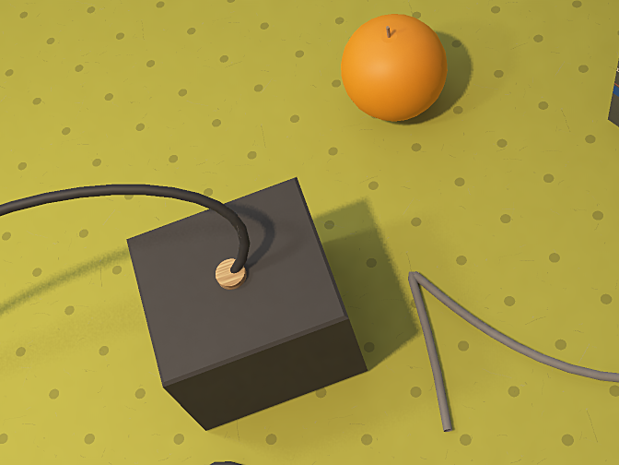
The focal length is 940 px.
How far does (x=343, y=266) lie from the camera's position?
0.675 meters

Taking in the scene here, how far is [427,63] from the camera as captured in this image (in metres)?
0.670

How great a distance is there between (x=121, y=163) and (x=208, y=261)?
202 millimetres

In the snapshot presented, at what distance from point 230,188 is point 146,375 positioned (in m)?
0.156

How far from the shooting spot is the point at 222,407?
1.992 feet

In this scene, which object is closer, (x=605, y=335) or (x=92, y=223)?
(x=605, y=335)

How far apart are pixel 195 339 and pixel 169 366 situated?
2.2 cm

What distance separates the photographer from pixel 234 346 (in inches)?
21.83

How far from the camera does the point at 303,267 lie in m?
0.571

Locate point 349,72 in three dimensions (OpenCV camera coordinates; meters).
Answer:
(0.029, -0.116, 0.684)

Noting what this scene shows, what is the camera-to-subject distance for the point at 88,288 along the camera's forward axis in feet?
2.308

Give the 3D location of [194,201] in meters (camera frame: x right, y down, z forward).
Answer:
(-0.066, -0.018, 0.542)

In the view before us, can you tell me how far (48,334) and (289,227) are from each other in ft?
0.728

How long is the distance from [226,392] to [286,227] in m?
0.110

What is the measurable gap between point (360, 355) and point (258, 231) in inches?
4.13

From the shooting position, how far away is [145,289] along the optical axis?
22.94 inches

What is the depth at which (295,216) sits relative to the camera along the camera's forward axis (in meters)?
0.588

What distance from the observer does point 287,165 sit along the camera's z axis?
0.723 m

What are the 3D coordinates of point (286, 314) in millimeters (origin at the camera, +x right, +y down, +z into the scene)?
(-14, 48, 558)
